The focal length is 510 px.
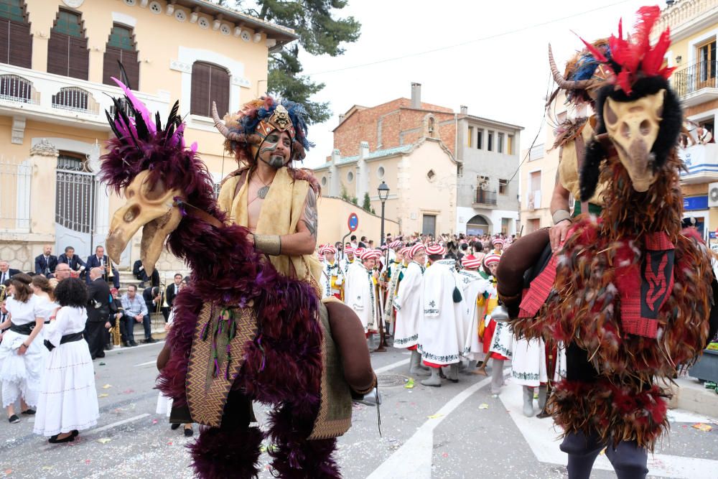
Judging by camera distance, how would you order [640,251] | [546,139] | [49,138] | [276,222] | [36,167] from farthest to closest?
[546,139]
[49,138]
[36,167]
[276,222]
[640,251]

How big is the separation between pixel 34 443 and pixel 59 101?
12.7 metres

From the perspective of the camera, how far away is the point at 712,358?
5746 millimetres

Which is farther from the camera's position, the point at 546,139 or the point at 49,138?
the point at 546,139

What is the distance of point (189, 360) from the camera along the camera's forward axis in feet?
8.16

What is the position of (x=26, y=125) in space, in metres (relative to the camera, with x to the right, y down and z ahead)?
(-9.47, -3.25, 14.42)

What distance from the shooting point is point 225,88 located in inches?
721

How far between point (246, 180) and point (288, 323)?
3.02ft

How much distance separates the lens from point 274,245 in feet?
8.46

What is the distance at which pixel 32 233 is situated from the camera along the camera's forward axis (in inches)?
494

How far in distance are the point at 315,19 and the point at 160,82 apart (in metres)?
10.2

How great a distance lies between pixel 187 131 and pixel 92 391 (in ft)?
40.0

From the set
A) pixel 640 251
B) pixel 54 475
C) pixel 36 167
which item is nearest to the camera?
pixel 640 251

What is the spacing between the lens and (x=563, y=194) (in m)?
2.72

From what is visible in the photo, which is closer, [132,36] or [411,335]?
[411,335]

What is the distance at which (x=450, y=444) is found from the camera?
490 cm

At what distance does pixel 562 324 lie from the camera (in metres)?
2.33

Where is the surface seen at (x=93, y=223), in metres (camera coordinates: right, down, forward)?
(-7.66, -0.46, 14.63)

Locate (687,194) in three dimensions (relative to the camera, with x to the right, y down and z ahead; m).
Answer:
(1.56, -0.21, 2.40)

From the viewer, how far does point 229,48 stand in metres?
18.4

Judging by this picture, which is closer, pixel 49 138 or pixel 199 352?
pixel 199 352

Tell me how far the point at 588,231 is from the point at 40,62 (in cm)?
1716

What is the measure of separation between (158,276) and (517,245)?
11503 millimetres
